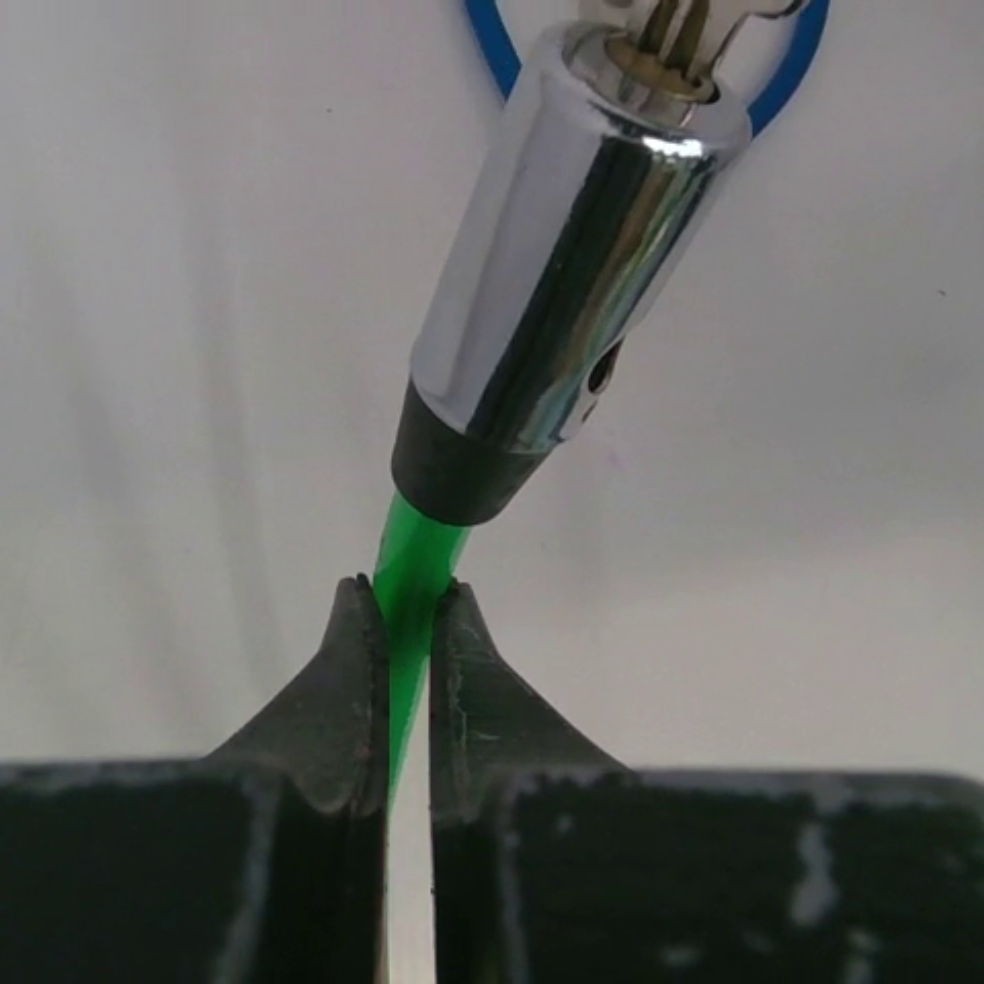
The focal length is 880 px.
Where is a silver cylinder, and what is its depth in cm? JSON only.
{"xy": [611, 154], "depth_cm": 7.7}
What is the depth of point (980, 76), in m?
0.421
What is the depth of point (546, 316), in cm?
8.9
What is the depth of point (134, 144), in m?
0.316
